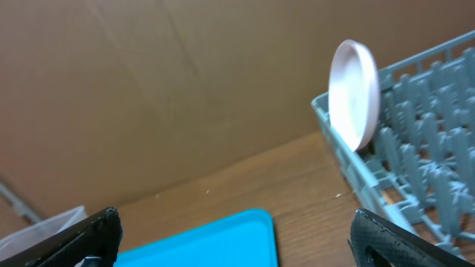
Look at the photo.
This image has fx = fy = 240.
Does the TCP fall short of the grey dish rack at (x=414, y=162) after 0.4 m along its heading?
No.
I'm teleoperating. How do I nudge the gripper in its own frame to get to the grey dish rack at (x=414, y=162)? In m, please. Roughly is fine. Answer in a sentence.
The gripper should go 0.20 m right, 0.07 m down and 0.16 m forward.
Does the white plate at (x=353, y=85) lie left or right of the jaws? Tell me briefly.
Right, that's it.
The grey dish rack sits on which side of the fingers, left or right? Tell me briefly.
Right, that's it.
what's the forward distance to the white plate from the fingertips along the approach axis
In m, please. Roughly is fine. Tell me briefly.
0.35 m in the pointing direction.
